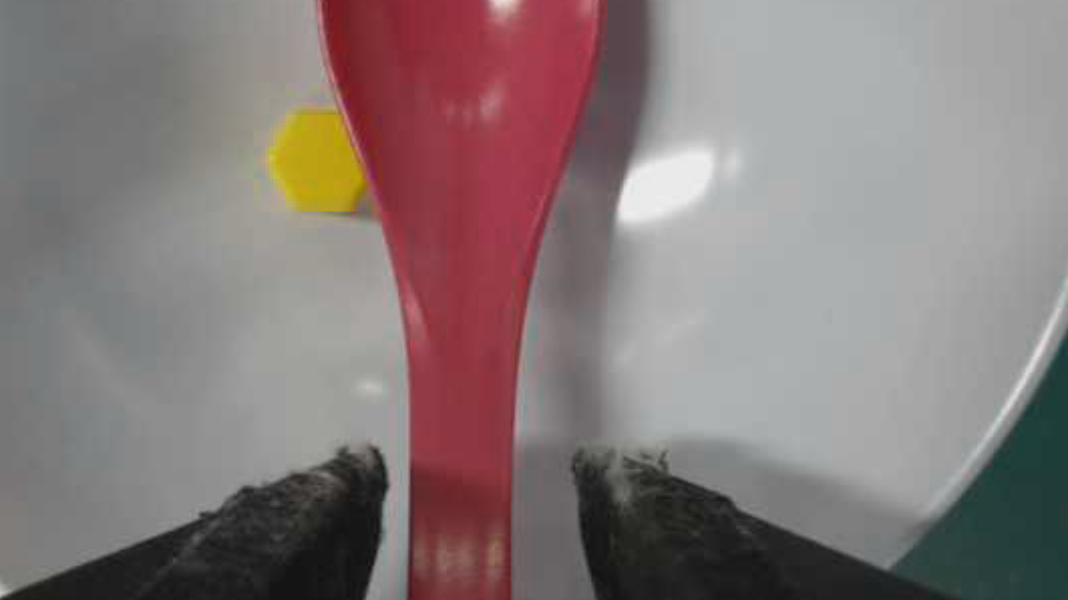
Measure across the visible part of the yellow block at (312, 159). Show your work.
Physical size ≈ 1.5 cm
Endpoints: (291, 112), (335, 212)
Size in the image = √((335 − 291)² + (212 − 112)²) = 109 px
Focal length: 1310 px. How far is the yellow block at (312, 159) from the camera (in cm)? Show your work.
Depth = focal length × physical size ÷ size in the image = 1310 × 1.5 ÷ 109 = 18.0 cm
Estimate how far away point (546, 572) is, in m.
0.17
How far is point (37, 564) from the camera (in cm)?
15.7
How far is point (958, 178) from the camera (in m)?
0.16
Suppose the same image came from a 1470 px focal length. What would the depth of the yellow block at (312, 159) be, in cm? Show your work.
Depth = focal length × physical size ÷ size in the image = 1470 × 1.5 ÷ 109 = 20.2 cm
